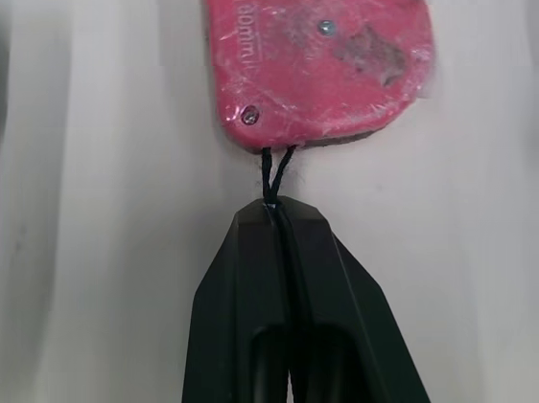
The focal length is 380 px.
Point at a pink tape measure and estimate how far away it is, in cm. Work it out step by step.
Position in the image: (314, 38)
Opposite edges: (210, 49), (431, 29)
Size in the image = √((431 - 210)² + (49 - 29)²) = 222 px
True size ≈ 5.9 cm
Distance = focal length · true size / size in the image = 380 · 5.9 / 222 = 10.1 cm
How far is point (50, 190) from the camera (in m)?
0.104
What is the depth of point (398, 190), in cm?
10.5
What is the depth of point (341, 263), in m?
0.067
